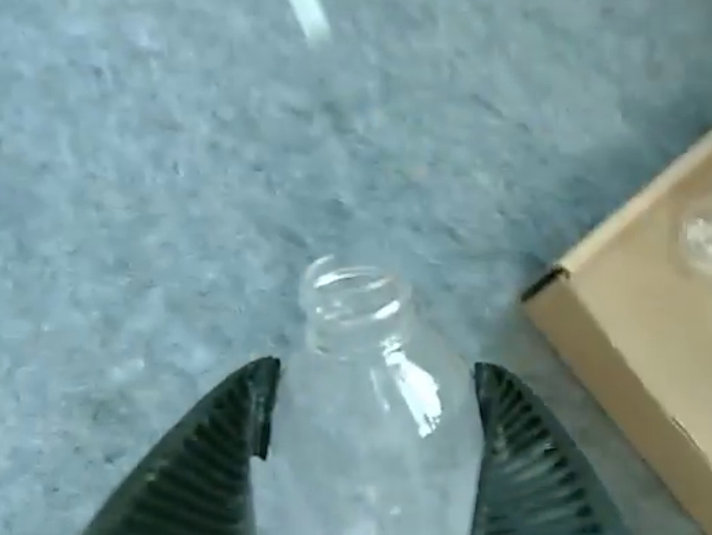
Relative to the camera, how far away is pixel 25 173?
0.227m

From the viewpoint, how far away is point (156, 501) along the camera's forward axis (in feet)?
0.279

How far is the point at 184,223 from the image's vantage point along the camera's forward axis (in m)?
0.226

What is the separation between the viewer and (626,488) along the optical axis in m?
0.212

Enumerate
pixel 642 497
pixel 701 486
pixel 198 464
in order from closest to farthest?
pixel 198 464
pixel 701 486
pixel 642 497

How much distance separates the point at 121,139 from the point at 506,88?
0.154 m

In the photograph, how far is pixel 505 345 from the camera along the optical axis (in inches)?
8.80

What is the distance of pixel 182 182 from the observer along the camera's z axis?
23.1 centimetres

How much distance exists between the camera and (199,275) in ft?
0.725

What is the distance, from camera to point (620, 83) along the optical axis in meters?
0.264

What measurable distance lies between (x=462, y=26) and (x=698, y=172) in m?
0.118

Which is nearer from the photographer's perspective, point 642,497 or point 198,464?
point 198,464

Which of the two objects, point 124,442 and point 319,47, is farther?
point 319,47

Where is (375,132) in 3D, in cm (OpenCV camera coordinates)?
(0.8, -5.3, 24.5)

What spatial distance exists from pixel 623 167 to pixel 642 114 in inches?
1.11

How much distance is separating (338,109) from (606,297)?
0.128 m

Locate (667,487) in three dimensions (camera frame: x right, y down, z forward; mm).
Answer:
(109, 77, 213)

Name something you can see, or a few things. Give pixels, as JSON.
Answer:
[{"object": "uncapped clear bottle", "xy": [359, 344]}]
